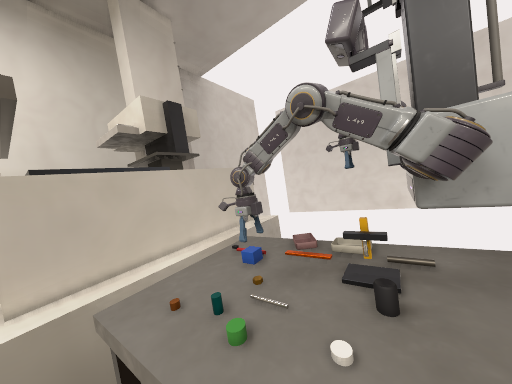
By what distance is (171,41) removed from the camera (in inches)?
87.41

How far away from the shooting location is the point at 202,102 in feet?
11.203

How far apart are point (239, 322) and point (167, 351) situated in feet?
0.501

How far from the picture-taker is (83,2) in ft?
6.241

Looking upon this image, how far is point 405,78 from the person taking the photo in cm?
395.0

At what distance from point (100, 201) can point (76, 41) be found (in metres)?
2.519

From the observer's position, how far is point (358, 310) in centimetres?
41.5

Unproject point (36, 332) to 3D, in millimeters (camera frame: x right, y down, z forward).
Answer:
(-574, 367, 499)

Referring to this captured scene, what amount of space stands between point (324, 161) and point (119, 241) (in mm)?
5041

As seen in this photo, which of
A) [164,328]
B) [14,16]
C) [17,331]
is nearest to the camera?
[164,328]

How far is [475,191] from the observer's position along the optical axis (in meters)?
0.376

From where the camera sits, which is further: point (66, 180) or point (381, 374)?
point (66, 180)

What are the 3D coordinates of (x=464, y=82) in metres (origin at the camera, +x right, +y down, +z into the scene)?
(0.469, -0.246, 0.429)

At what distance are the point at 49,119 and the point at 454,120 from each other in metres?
2.854

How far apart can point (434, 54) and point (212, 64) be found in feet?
11.241

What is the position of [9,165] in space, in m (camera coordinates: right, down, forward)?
(-2.113, -0.227, 1.635)

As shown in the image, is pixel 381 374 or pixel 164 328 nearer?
pixel 381 374

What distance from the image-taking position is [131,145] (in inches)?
65.38

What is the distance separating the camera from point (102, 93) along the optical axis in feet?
7.286

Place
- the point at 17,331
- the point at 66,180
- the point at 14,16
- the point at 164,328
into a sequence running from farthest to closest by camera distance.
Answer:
the point at 14,16 → the point at 66,180 → the point at 17,331 → the point at 164,328

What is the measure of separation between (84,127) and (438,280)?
9.664 feet

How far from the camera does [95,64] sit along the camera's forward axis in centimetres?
219.3

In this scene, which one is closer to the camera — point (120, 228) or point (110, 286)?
point (110, 286)
